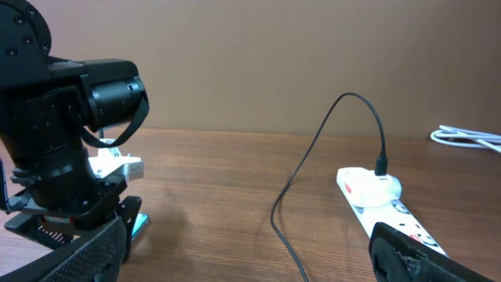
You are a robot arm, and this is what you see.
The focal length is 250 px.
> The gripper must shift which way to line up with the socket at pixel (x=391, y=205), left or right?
right
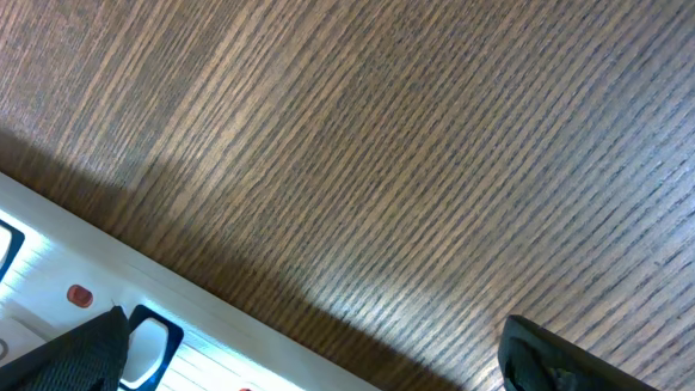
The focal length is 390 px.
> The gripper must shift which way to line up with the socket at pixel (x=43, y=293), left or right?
left
